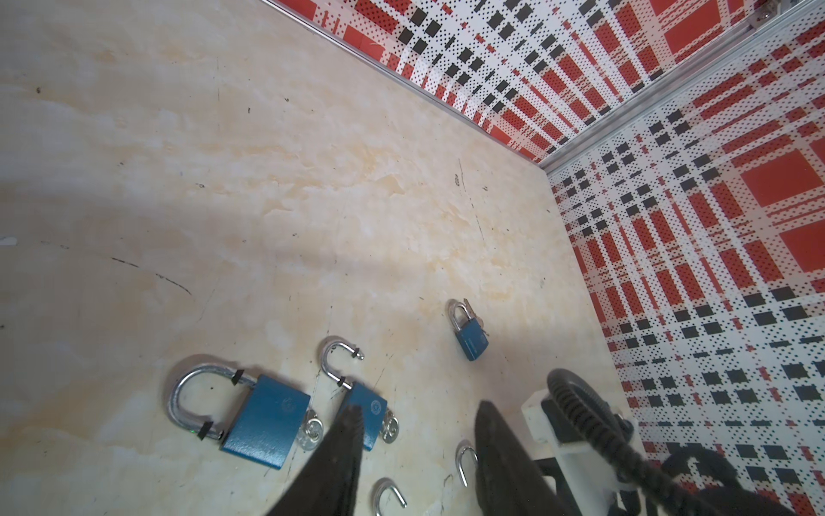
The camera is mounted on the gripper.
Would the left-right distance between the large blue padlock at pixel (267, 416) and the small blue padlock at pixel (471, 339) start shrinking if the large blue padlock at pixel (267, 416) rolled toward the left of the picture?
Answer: No.
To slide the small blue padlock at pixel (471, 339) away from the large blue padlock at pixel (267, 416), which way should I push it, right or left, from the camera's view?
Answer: Right.
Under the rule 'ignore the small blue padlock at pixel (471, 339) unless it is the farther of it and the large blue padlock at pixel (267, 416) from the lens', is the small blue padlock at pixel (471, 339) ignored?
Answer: No.
